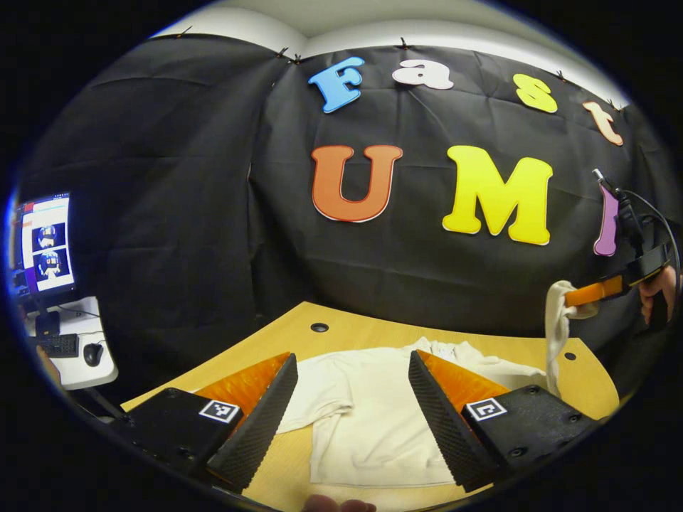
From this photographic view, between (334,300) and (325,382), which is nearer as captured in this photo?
(325,382)

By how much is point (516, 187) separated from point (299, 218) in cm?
69.7

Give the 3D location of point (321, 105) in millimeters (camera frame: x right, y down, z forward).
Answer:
(-85, -637, 674)

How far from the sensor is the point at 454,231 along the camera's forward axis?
0.584m

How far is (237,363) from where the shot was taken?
40.8cm

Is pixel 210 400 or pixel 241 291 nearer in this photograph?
pixel 210 400

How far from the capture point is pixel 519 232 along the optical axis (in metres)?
0.502

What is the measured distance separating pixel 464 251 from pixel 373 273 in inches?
11.22

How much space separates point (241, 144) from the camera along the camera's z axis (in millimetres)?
704

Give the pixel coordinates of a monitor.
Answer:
(45, 242)

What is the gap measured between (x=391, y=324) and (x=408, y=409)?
0.374 metres

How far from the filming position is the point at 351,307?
738mm

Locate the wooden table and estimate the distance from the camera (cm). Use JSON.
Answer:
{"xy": [358, 335], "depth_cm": 58.1}

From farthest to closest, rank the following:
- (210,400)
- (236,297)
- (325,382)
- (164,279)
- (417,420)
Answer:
1. (236,297)
2. (164,279)
3. (325,382)
4. (417,420)
5. (210,400)

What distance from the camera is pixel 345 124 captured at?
65.9cm

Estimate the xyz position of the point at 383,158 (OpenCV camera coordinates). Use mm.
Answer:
(126, -344, 635)

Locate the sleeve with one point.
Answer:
[554, 335]

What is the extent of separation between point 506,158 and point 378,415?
78.4 cm

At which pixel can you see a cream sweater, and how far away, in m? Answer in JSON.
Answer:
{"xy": [366, 412], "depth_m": 0.280}

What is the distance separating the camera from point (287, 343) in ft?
1.692

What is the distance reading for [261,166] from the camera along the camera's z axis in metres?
0.749
